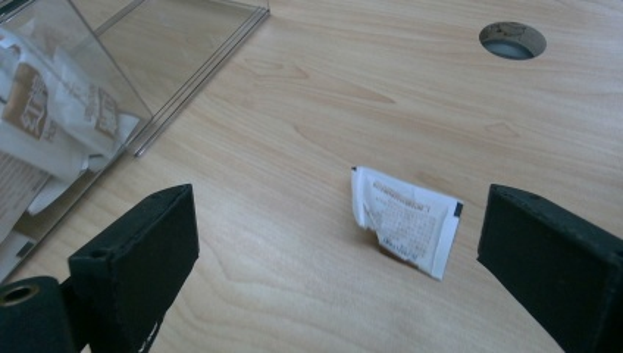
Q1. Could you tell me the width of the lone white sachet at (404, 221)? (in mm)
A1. 59 mm

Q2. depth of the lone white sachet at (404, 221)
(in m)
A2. 0.177 m

